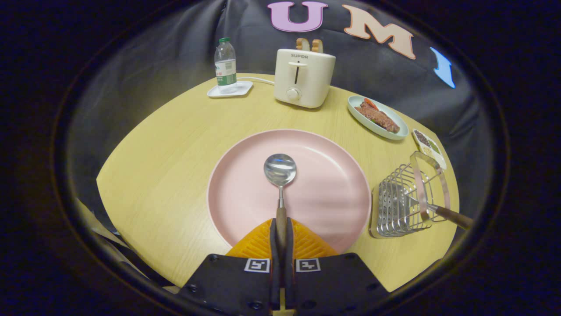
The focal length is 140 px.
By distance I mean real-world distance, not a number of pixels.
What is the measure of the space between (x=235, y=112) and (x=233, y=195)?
9.13 inches

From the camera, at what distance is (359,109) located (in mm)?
319

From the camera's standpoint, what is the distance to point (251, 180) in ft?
0.62

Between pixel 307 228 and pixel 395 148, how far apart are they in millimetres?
318

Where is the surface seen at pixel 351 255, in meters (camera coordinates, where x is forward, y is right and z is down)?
(0.061, 0.041, 0.063)

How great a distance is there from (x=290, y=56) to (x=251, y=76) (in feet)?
1.24

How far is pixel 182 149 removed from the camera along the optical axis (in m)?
0.23

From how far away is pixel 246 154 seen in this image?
8.18 inches

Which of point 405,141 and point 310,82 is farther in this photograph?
point 405,141

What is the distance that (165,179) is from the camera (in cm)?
18.4

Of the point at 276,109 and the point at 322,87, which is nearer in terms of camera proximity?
the point at 322,87

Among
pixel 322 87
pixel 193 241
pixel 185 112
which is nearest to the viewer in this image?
pixel 193 241

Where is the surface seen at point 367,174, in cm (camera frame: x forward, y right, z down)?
(22.0, 14.6, 2.1)

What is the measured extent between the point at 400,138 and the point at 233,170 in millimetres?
373

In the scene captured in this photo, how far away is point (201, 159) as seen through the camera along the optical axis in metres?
0.21

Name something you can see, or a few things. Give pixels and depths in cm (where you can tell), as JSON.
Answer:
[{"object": "pink plate", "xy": [333, 184], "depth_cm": 19.5}, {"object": "wire cutlery holder", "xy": [400, 206]}, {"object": "spoon", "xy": [280, 175], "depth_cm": 19.2}, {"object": "fork", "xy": [451, 216]}]

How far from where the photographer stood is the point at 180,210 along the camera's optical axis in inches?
6.23

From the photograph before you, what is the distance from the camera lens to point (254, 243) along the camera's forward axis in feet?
0.30
